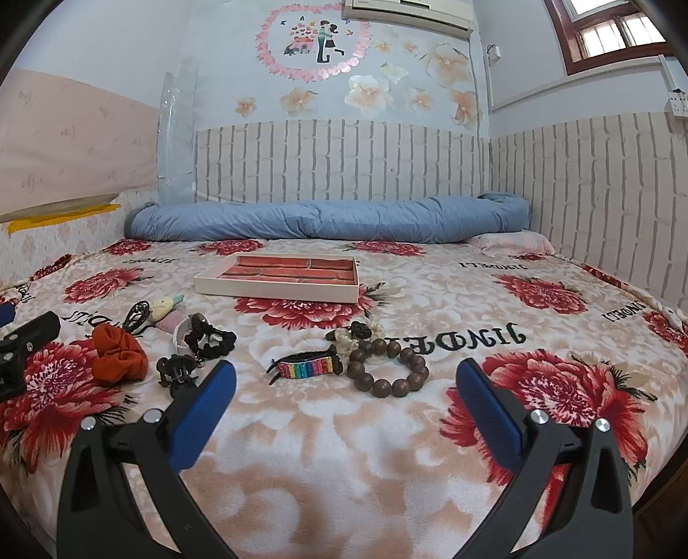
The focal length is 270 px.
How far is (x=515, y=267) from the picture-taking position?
78.2 cm

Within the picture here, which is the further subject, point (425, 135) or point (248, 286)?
point (425, 135)

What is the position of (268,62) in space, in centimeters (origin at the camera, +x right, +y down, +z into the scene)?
(-45.8, -131.7, 116.5)

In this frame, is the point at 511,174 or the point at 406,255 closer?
the point at 406,255

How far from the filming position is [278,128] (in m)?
1.315

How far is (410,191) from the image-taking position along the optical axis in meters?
1.469

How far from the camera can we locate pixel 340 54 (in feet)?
3.858

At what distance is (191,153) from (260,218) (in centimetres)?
81.4

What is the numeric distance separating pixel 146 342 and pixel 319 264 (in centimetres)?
47.5

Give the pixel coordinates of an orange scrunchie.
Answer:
[116, 354]

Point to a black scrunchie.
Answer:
(210, 337)

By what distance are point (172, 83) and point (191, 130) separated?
40.9 cm

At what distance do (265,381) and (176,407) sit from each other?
211 millimetres

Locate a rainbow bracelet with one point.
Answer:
[305, 368]

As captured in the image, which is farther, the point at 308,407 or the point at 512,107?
the point at 512,107

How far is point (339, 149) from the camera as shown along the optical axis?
1377mm

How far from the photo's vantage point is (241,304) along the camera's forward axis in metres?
0.461

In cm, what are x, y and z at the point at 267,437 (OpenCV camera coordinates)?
(-6.1, 12.6, 18.0)

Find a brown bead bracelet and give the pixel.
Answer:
(387, 370)

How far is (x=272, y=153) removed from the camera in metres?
1.362

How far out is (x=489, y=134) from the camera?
135.2 centimetres
